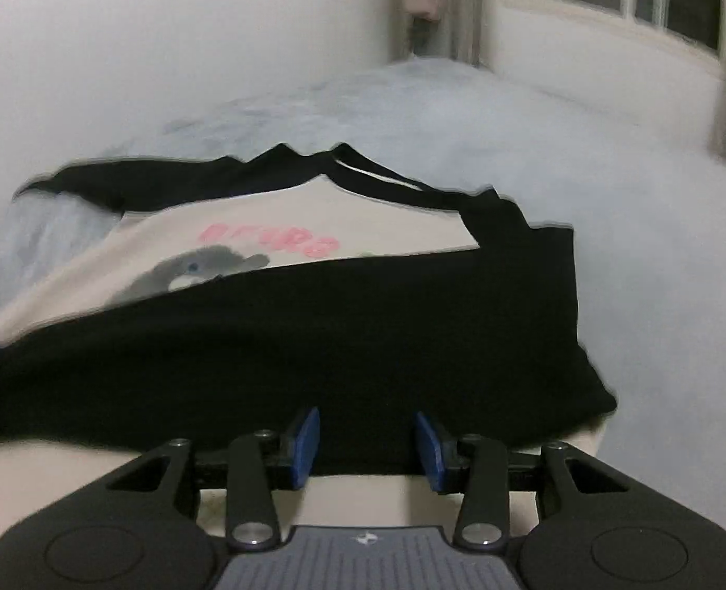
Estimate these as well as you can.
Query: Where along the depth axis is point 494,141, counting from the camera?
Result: Around 498 mm.
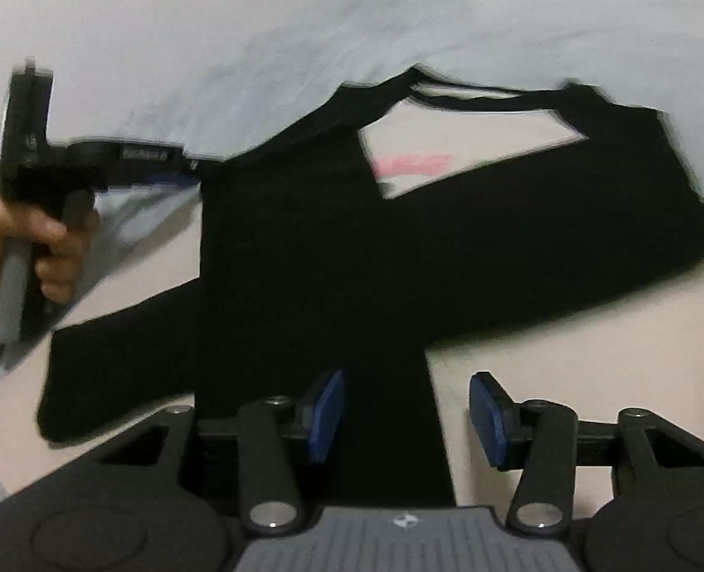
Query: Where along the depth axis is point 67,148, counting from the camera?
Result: Around 244 mm.
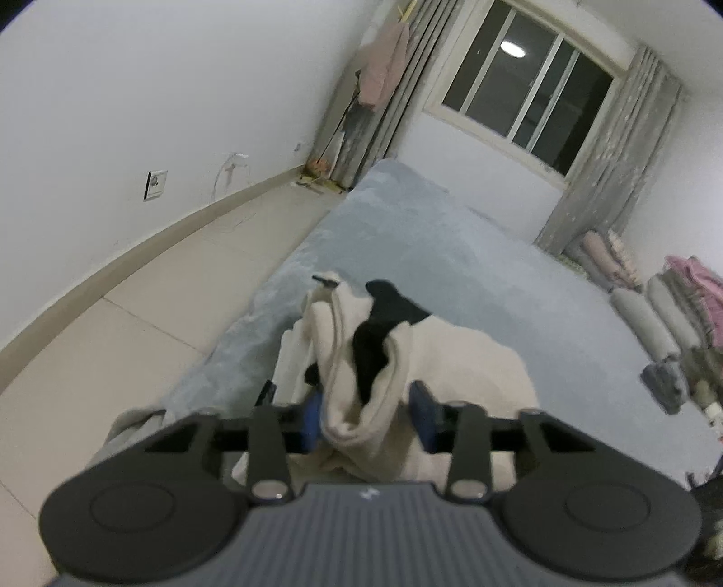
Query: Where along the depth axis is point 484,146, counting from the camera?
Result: Around 2395 mm.
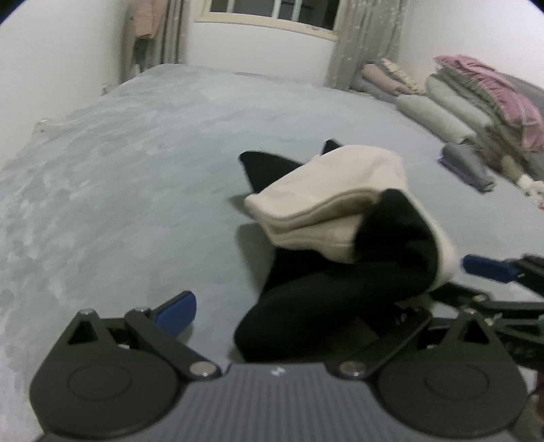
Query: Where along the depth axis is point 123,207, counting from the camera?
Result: Around 199 mm.
